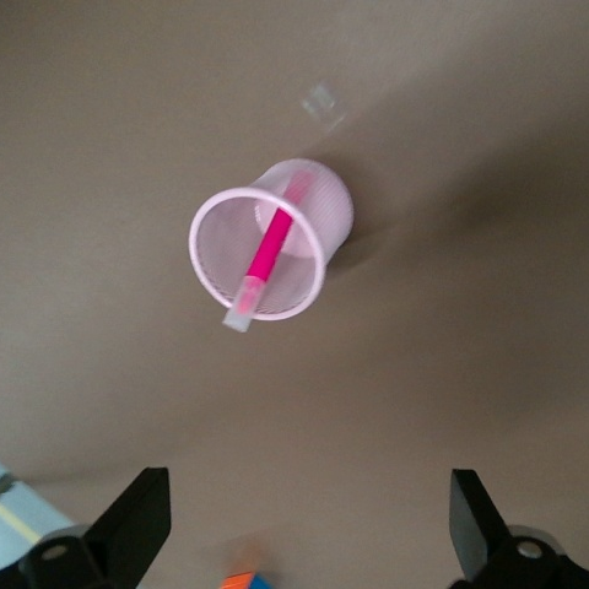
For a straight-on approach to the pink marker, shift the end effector 4.5 cm to the left and 5.9 cm up.
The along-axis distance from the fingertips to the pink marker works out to 14.2 cm.
